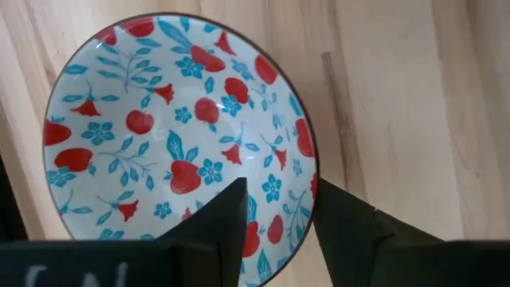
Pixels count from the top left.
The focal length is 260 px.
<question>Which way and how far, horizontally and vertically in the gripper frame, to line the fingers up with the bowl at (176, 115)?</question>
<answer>left: 53 mm, up: 24 mm</answer>
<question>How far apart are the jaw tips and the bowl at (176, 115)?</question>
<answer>68 mm</answer>
